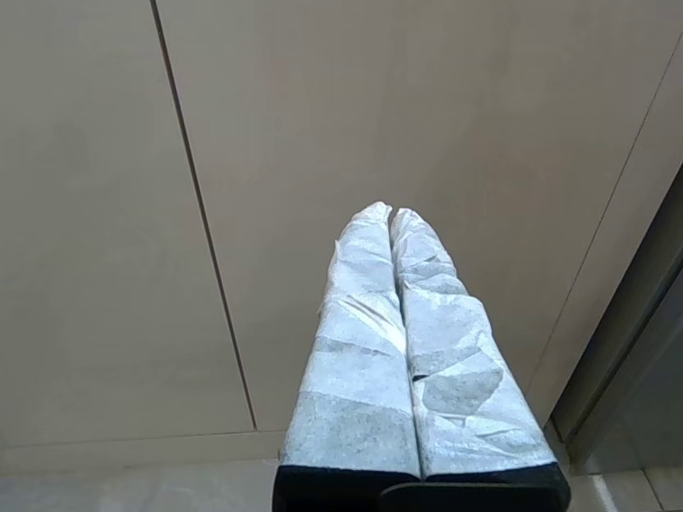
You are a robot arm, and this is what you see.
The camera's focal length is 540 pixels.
Between point <600, 102> and point <117, 463>, the one closer to the camera is point <600, 102>.
The estimated depth of point <670, 14> from the camera is 0.39 metres.
Point <95, 368> appears at a camera distance of 0.66 metres.
In this image, the depth of point <472, 176> is roughly 0.49 metres.
